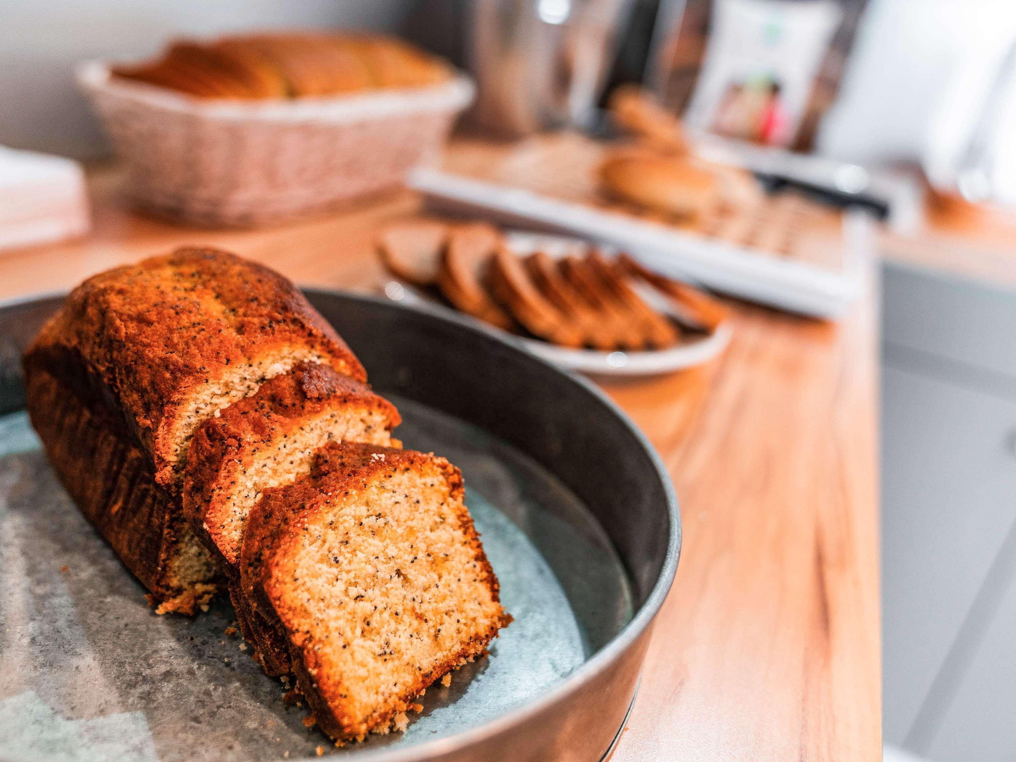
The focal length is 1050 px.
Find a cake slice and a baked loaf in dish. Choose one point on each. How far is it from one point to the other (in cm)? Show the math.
Cake slice: at (371, 581), depth ≈ 31.3 cm
Baked loaf in dish: at (263, 481), depth ≈ 32.6 cm
Gap across the image ≈ 4.6 cm
Depth gap = 32.6 - 31.3 = 1.3 cm
Distance = sqrt(gap across the image^2 + depth gap^2) = sqrt(4.6^2 + 1.3^2) = 4.8 cm
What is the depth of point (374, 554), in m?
0.317
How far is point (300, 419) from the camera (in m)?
0.331
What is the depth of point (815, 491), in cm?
46.5
